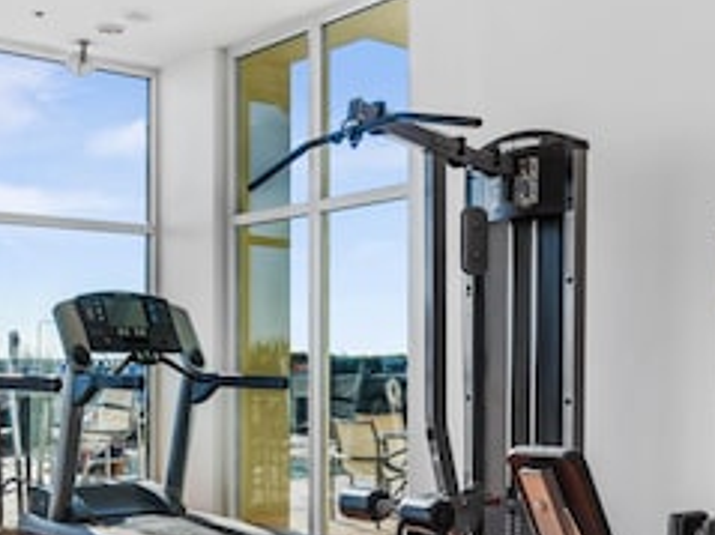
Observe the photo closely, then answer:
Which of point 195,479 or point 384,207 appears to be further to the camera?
point 195,479

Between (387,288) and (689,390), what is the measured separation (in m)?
2.10

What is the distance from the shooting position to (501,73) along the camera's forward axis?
203 inches

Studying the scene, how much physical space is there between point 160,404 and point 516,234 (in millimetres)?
3793

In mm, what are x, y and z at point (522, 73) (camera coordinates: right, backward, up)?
(724, -5056, 847)

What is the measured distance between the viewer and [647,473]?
14.3 ft

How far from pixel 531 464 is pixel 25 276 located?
16.6 ft

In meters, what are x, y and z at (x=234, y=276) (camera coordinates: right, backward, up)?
(-0.80, -7.18, -0.07)

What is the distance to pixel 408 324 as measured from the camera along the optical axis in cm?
569

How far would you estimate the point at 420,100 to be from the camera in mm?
5577

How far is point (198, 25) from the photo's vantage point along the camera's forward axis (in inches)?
268

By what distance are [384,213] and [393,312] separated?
550mm

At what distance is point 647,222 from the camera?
4.46 meters

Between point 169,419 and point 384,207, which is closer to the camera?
point 384,207

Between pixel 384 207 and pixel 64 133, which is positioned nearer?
pixel 384 207

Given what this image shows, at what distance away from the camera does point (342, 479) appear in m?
6.31

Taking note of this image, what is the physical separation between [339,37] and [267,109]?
0.80 m

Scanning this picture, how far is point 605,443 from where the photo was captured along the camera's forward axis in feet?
14.9

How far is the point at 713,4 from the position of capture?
433 centimetres

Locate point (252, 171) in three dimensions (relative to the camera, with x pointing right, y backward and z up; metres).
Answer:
(-0.67, -7.14, 0.60)

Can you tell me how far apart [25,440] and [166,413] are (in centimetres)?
94
